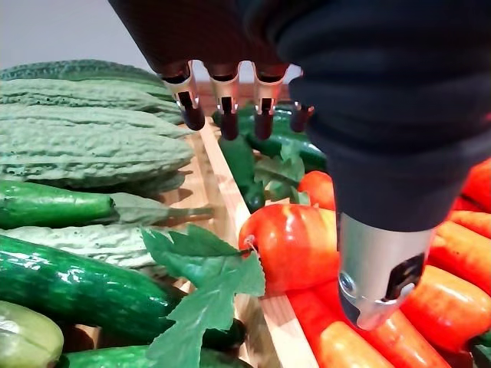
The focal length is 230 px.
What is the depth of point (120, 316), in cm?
13.3
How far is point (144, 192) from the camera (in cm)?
24.1
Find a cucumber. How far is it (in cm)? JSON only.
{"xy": [77, 289], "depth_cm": 12.8}
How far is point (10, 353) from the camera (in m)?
0.093
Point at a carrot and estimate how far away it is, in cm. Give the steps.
Position in the image: (449, 310)
Edges: (430, 341), (467, 282)
Apparent span = sqrt((467 - 430)^2 + (341 - 282)^2) = 70 px
Actual span ≈ 4.6 cm
Depth = focal length * actual span / apparent span = 230 * 4.6 / 70 = 15.1 cm
